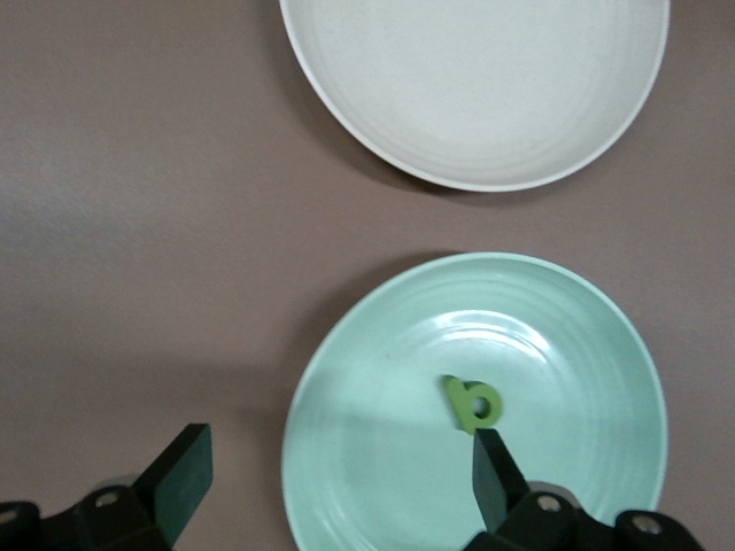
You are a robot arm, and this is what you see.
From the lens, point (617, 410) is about 0.24m away.
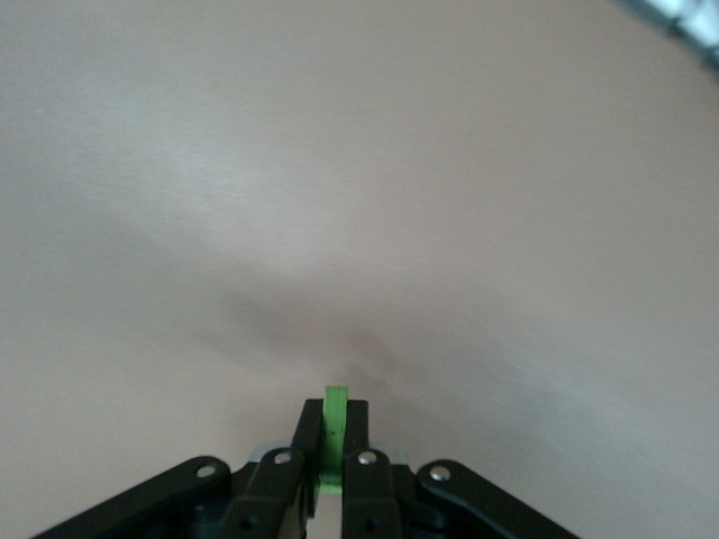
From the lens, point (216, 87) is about 0.20m away.
